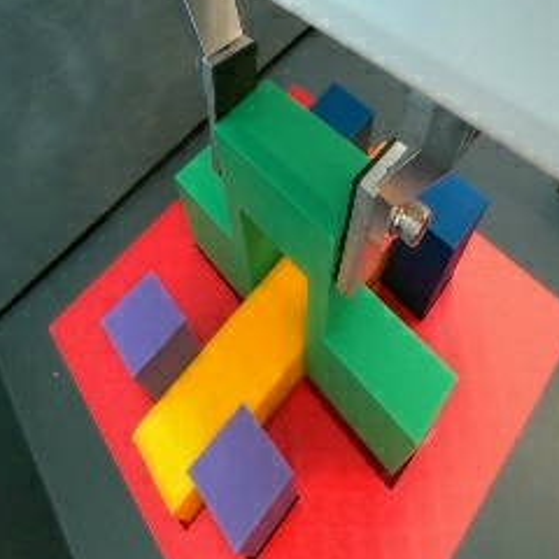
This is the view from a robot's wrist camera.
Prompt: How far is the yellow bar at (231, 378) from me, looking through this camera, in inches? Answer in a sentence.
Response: From the lens, the yellow bar at (231, 378) is about 7.1 in away.

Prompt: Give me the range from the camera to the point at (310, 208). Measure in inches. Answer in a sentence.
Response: Seen from the camera, the point at (310, 208) lies at a depth of 5.1 in.

